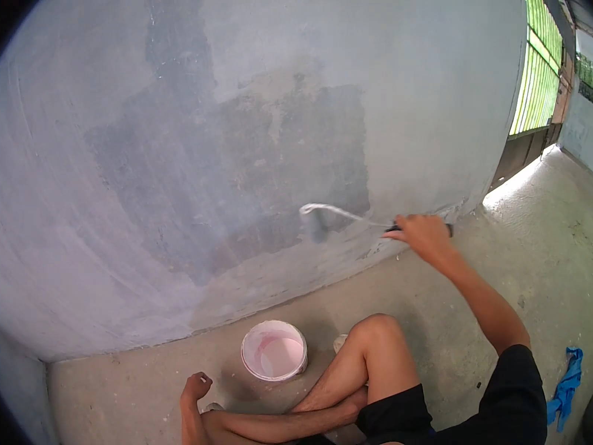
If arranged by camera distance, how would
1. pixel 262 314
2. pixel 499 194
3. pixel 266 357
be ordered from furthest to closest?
1. pixel 499 194
2. pixel 262 314
3. pixel 266 357

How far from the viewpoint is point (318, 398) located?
448 millimetres

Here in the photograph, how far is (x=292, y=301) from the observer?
77.6cm

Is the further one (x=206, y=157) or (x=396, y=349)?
(x=396, y=349)

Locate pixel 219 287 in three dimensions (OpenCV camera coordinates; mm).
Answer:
(-211, 174, 577)

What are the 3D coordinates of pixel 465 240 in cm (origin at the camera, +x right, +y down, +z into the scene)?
(75.2, 7.8, 81.4)

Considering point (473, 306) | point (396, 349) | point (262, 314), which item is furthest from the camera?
point (262, 314)

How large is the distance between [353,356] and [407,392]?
0.566 feet

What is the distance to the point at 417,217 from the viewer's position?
38.7 centimetres

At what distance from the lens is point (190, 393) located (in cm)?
41.3

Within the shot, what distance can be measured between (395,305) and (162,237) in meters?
0.733

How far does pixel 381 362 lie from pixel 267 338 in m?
0.348

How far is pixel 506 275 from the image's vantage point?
0.662 metres

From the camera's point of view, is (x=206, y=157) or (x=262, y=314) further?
(x=262, y=314)

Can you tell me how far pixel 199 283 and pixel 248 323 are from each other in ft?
0.994

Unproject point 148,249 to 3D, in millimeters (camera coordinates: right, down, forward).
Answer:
(-316, 56, 410)

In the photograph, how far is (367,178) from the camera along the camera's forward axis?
49.9 cm

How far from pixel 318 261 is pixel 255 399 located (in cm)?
48.2

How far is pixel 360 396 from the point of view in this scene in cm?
45.1

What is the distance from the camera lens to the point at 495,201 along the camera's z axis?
3.127 ft

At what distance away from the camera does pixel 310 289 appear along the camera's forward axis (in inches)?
29.64

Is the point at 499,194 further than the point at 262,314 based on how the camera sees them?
Yes

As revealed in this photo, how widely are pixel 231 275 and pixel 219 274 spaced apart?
3.5 cm
